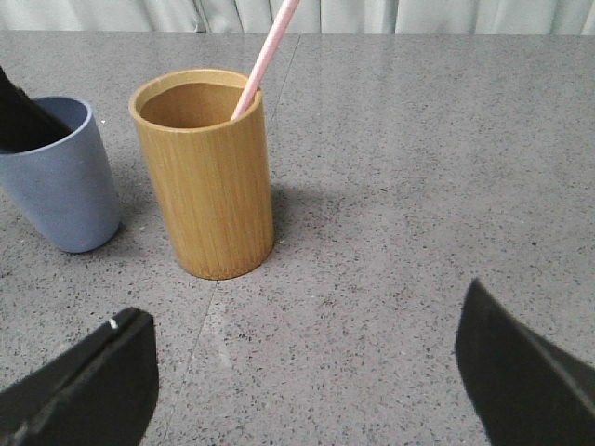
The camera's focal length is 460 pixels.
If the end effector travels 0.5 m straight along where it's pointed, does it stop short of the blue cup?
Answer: Nope.
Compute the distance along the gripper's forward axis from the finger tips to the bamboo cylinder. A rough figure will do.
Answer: The bamboo cylinder is 0.17 m ahead.
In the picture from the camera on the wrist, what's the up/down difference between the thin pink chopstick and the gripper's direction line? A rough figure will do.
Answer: Go 0.07 m up.
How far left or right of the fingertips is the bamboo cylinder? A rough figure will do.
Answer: Roughly 0.06 m left for the bamboo cylinder.
